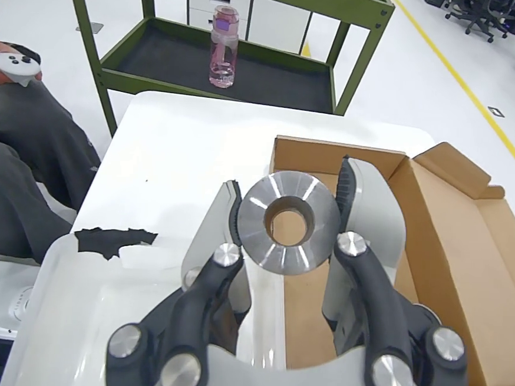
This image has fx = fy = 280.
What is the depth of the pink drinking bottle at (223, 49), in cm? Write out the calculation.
Real span ~ 22.7 cm
Endpoints: (222, 88), (226, 5)
Span in the image = sqrt((226 - 222)**2 + (88 - 5)**2) = 83 px
Depth = focal length * real span / span in the image = 280 * 22.7 / 83 = 76.6 cm
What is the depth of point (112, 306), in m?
0.30
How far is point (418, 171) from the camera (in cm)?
43.4
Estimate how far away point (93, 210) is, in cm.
36.0
